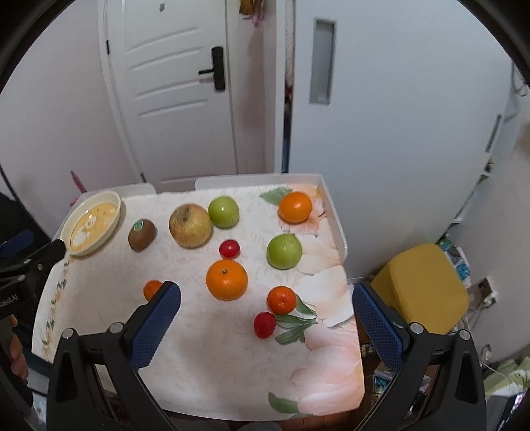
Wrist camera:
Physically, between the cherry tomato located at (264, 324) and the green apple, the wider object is the green apple.
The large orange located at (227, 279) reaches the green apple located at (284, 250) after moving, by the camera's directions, 2.9 inches right, 1.3 inches up and 1.2 inches forward.
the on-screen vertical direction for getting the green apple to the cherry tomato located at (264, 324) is down
